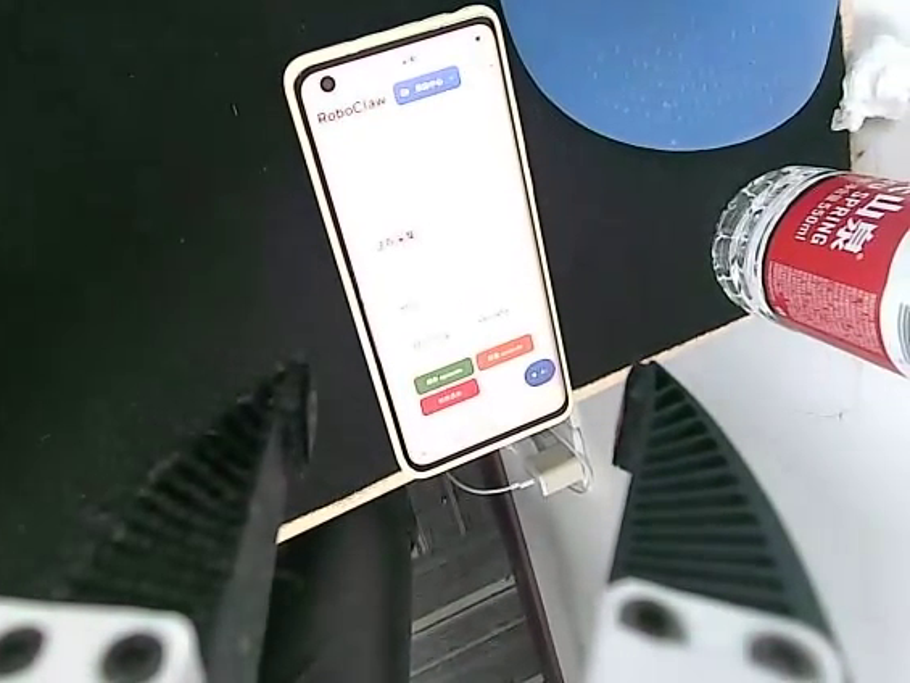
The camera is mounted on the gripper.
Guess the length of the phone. 16.5 cm.
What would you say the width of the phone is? 7.8 cm.
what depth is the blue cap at 23.7 cm.
